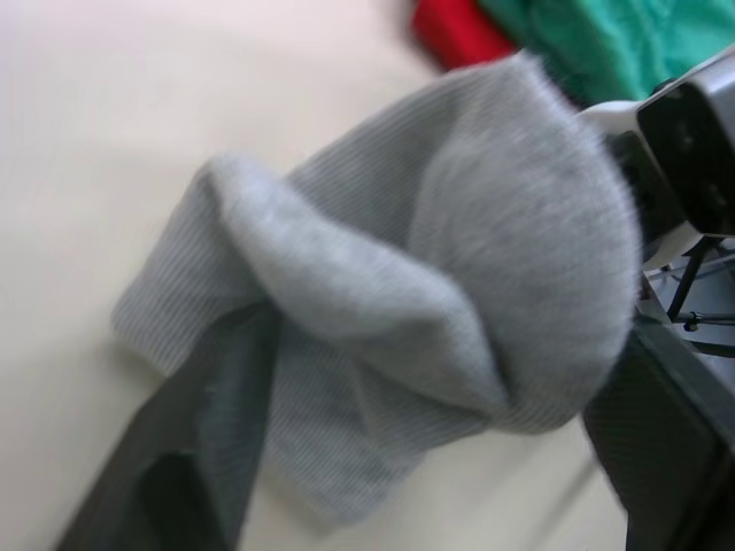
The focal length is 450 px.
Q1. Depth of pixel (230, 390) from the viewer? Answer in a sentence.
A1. Pixel (230, 390) has a depth from the camera of 0.066 metres.

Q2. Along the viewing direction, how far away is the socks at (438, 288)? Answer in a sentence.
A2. The camera sees the socks at (438, 288) at a depth of 0.067 metres.

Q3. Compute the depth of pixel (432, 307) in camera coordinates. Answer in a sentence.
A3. The depth of pixel (432, 307) is 0.065 metres.

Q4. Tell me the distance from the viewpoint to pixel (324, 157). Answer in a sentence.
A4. The scene depth at pixel (324, 157) is 0.098 metres.

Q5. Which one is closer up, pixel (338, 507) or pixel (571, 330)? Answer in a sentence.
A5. Between pixel (338, 507) and pixel (571, 330), the one more in the foreground is pixel (571, 330).

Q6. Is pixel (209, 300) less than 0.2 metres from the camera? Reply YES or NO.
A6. YES

